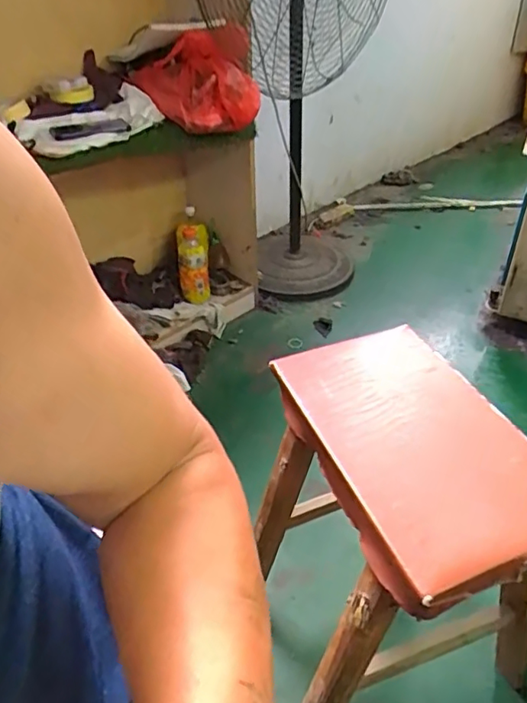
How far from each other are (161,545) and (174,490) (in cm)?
3.0

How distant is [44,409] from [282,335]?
1.523 meters

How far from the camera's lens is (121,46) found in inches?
57.56

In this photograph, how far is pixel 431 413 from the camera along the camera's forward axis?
0.679m

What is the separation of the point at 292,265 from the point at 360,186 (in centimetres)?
102.8

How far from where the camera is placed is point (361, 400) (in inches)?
27.99

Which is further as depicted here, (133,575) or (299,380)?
(299,380)

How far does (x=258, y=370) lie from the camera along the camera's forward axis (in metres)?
1.567

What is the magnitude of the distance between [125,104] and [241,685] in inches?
55.56

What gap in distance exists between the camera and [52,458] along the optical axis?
24.7 cm

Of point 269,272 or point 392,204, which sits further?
point 392,204

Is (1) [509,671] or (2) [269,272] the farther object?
(2) [269,272]

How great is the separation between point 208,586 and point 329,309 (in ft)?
5.211

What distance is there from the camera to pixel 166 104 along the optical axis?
4.471 feet

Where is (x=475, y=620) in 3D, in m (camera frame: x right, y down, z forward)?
(0.286, 0.363, 0.761)

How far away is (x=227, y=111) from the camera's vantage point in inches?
52.52

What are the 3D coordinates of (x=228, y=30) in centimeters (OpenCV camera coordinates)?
(-8.0, -74.2, 130.0)

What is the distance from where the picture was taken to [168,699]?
0.227 meters

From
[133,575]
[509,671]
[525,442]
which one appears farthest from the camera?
[509,671]

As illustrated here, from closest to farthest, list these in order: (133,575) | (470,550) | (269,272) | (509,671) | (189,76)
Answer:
(133,575)
(470,550)
(509,671)
(189,76)
(269,272)

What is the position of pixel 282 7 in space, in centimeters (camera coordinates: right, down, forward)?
(4.8, -85.2, 139.3)

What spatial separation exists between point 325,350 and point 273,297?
3.702ft

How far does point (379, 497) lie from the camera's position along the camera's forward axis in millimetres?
586
